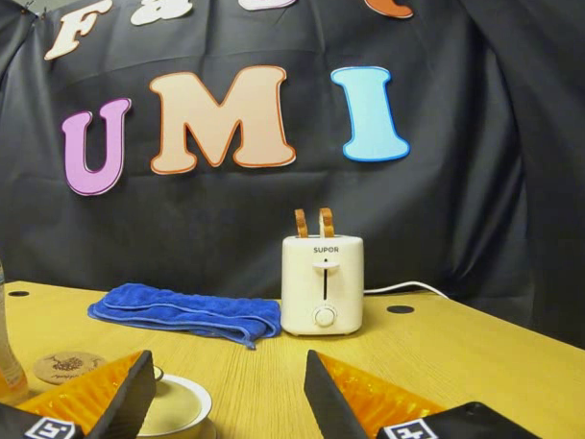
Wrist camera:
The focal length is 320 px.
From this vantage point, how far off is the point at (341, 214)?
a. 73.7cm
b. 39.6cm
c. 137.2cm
a.
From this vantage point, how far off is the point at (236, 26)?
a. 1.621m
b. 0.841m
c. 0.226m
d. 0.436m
b.
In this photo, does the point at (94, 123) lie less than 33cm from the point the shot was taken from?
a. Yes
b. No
b.
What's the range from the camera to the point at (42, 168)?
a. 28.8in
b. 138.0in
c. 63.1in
a.
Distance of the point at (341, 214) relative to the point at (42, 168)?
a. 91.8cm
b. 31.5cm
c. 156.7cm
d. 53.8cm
a.
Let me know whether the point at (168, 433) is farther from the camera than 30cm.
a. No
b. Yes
a.
